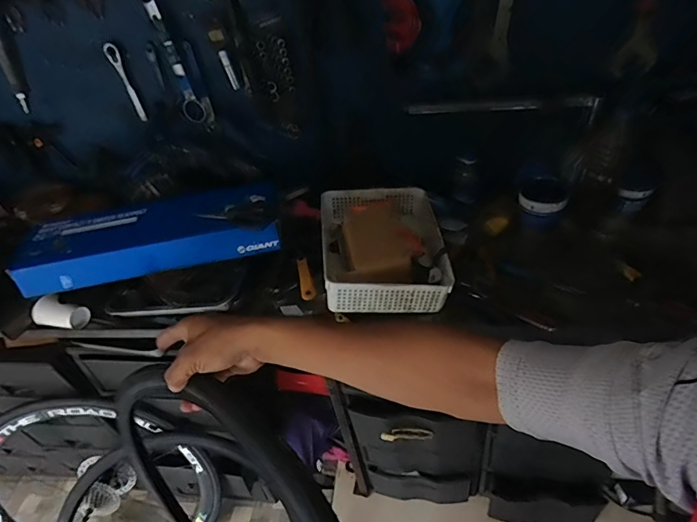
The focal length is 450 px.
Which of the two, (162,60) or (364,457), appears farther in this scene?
(364,457)

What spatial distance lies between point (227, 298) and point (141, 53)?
0.562 meters

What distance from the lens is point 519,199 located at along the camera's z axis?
3.226ft

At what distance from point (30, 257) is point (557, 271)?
3.362 ft

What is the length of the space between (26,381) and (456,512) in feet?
4.135

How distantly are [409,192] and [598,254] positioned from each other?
0.418m

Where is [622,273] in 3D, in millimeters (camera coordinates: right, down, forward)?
(526, 25, 855)

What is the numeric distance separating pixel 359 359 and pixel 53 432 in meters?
1.247

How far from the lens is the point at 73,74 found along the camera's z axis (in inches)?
39.54

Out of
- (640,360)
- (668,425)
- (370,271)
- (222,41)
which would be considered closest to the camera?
(668,425)

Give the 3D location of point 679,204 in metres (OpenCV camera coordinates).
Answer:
(0.740, -0.126, 0.995)

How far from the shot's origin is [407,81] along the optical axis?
941 mm

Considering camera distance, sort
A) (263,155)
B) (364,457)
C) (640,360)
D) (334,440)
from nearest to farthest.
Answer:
1. (640,360)
2. (263,155)
3. (364,457)
4. (334,440)

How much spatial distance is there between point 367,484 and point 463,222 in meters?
0.911

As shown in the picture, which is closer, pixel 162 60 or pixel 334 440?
pixel 162 60

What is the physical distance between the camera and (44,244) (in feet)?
2.983

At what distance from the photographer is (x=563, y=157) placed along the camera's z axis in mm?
971

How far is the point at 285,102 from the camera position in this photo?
0.984 meters

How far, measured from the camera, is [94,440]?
4.295 ft

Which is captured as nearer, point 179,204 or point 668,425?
point 668,425

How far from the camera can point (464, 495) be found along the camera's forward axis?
1327mm

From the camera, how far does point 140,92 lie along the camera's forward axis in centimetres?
103.6

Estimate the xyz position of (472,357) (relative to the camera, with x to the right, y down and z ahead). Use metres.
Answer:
(0.110, 0.086, 0.397)
